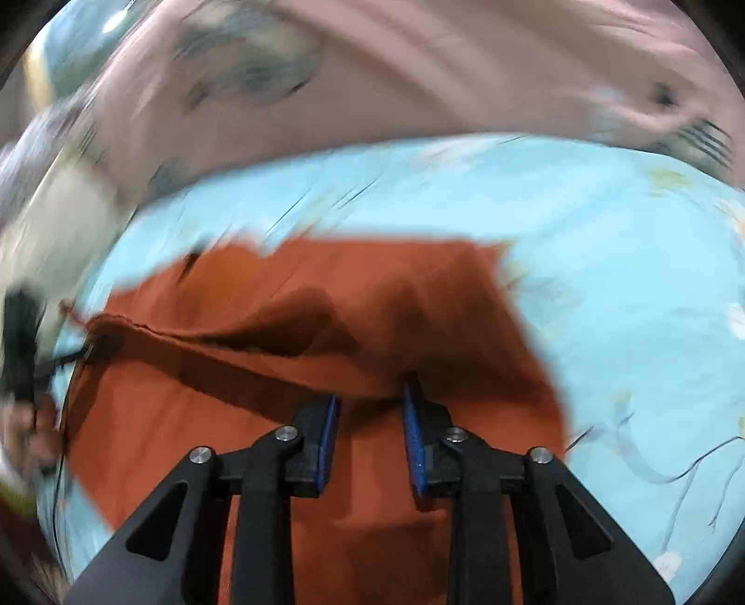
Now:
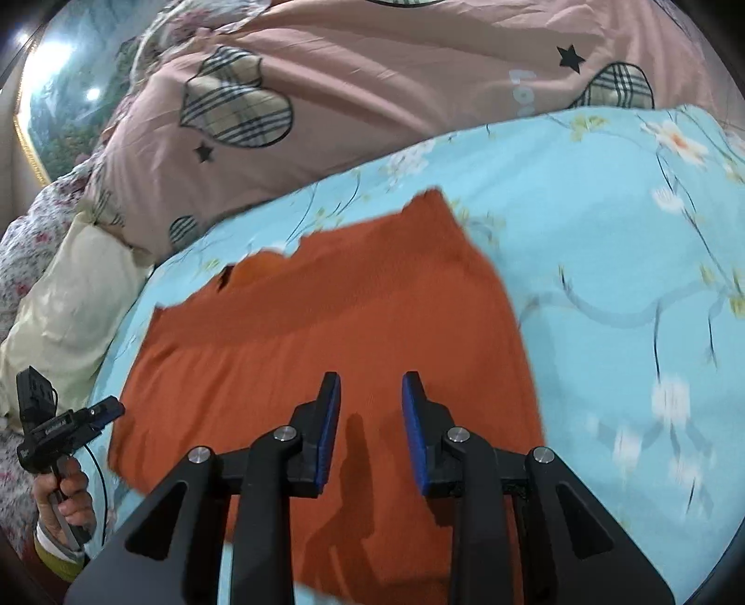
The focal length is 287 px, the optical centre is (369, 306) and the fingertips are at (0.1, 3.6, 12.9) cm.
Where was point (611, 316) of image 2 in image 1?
[653, 473]
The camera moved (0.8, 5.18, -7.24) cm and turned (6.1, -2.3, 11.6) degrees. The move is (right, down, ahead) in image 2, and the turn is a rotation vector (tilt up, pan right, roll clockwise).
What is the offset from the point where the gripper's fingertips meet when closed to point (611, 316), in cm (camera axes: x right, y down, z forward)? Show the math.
Match in image 1: (653, 473)
Lens distortion: too large to triangulate
Depth ≈ 12.7 cm
Right of the camera ≈ 14.6 cm
Down from the camera ≈ 0.6 cm
Offset = (right, down, depth) - fingertips = (14.6, 0.6, 12.7) - (0.1, 3.6, 12.9) = (14.5, -3.0, -0.2) cm
Between the fingers? no
